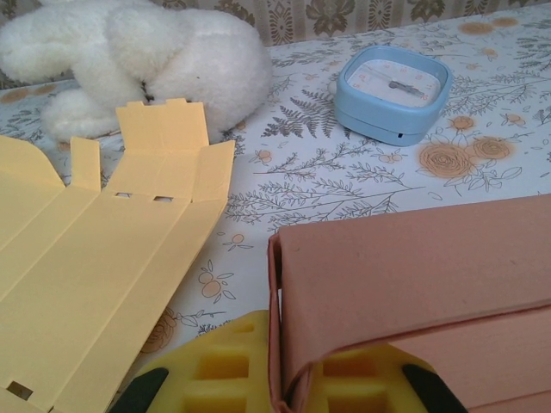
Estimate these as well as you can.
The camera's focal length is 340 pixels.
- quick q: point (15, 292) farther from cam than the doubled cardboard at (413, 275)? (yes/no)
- Yes
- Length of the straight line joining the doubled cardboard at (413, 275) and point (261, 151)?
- Roughly 255 millimeters
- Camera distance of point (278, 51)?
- Roughly 445 millimeters
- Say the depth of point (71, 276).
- Roughly 232 millimeters
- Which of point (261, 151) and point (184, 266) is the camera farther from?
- Point (261, 151)
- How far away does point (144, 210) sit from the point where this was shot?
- Roughly 262 millimeters
